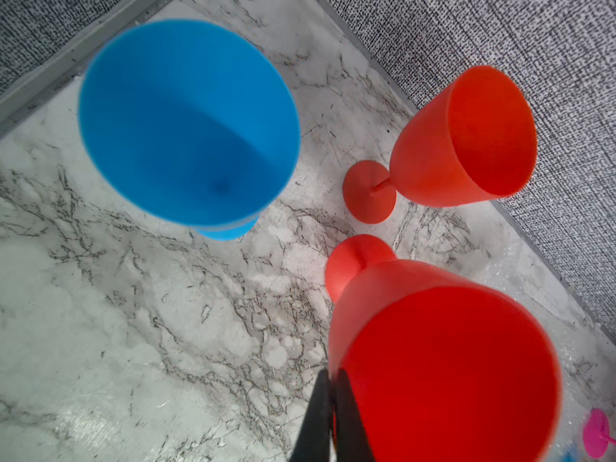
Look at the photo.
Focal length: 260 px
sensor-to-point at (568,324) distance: 39.9 cm
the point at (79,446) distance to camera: 22.6 cm
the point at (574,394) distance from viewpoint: 39.0 cm
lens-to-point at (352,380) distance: 12.6 cm
